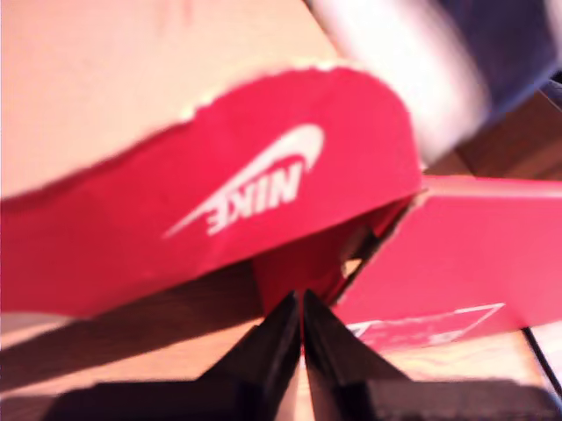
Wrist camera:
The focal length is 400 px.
[request] Give an estimate of the distance between pixel (286,139) and pixel (154,339). Measure in meters.
[reply] 0.13 meters.
[request] i need the depth for pixel (286,139)
Measure in meters.
[reply] 0.06 meters.
[request] Ranking pixel (486,132) and pixel (425,371) by distance from the camera, which comes out farther?
[reply] Pixel (486,132).
[request] What depth does the camera see pixel (271,159) at? Measure in meters.
[reply] 0.06 meters.
[request] What's the z-distance of pixel (488,367) from the camera? Measure in meters.
[reply] 0.21 meters.
[request] How far away from the viewer does pixel (154,339) sit? Measure in meters.
[reply] 0.16 meters.
[request] How far does the camera sit from pixel (214,12)? Measure in meters.
[reply] 0.14 meters.
